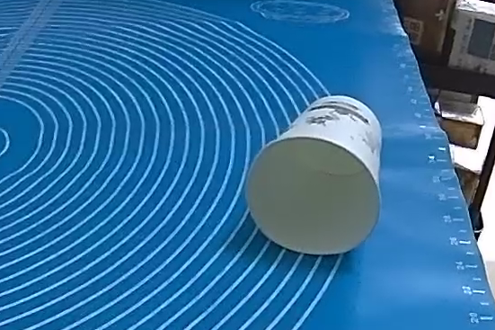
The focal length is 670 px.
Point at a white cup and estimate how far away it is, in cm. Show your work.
Position in the image: (313, 189)
Edges: (311, 254), (315, 102)
Span in the image = √((315 − 311)² + (254 − 102)²) = 152 px
Physical span ≈ 8.2 cm
Distance from the camera = focal length × physical span / span in the image = 670 × 8.2 / 152 = 36.1 cm
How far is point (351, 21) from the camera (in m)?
0.592
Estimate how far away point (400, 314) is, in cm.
32.4
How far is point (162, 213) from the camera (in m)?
0.375
